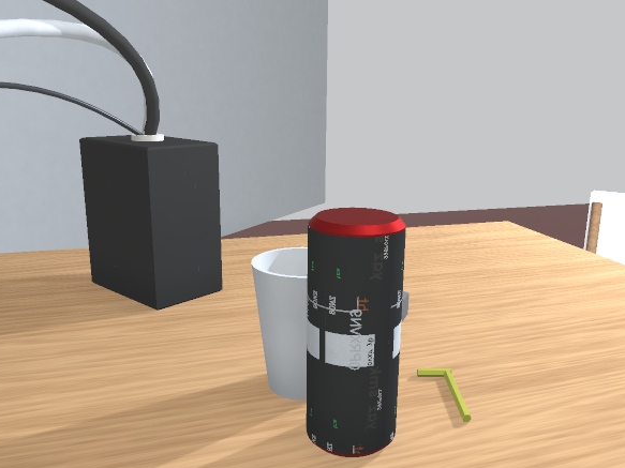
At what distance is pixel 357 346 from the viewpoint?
31.2 centimetres

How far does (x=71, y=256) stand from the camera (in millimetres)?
714

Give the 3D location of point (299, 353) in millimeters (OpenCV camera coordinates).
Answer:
(-8, 77, 382)

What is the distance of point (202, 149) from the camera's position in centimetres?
55.2

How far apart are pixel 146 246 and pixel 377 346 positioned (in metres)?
0.292

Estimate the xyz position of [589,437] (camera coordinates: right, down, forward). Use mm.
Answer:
(167, 123, 349)

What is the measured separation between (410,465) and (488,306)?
0.267 m

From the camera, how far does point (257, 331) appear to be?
0.504m

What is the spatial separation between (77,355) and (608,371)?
0.398 metres

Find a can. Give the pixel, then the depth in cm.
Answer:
(354,329), 31.0 cm

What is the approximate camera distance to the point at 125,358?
456 mm

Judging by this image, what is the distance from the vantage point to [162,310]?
0.551m

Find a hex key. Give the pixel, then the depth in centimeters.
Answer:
(451, 387), 40.0 centimeters

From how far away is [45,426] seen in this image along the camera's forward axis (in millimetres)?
367

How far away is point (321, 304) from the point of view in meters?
0.315
